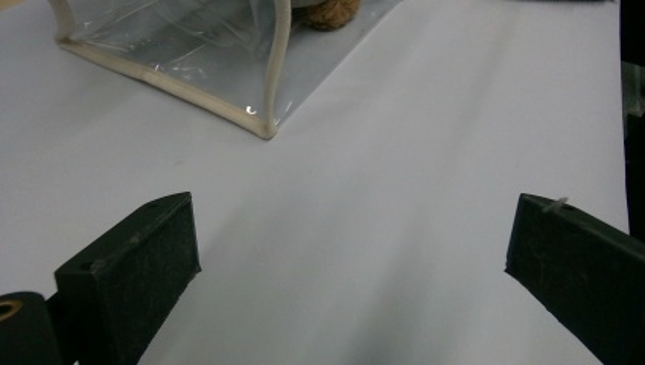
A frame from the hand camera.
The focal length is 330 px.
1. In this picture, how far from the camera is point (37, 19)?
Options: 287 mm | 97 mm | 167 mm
287 mm
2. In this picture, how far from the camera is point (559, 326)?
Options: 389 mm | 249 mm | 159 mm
159 mm
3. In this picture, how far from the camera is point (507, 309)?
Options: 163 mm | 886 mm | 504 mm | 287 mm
163 mm
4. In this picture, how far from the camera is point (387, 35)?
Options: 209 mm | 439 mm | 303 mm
303 mm
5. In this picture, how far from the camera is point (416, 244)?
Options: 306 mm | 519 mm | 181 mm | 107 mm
181 mm
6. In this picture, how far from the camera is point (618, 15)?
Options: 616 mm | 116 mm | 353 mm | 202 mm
353 mm
